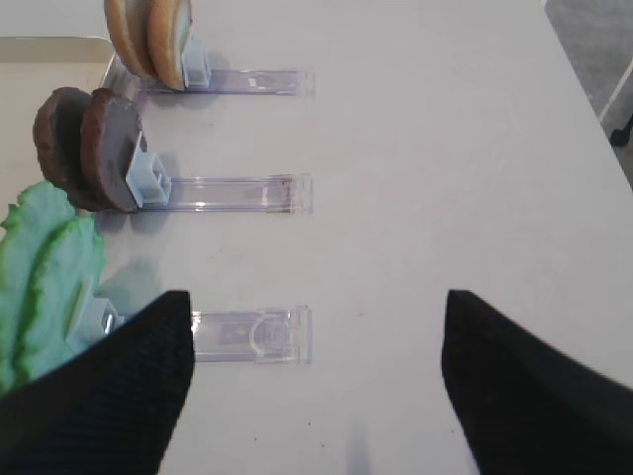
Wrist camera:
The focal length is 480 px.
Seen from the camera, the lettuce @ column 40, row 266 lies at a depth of 0.225 m.
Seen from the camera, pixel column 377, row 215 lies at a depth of 0.369 m.
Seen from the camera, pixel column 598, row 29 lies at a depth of 1.826 m.
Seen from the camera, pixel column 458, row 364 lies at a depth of 0.112 m.
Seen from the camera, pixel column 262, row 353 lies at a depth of 0.301 m.
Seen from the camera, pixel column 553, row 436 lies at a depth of 0.073 m.
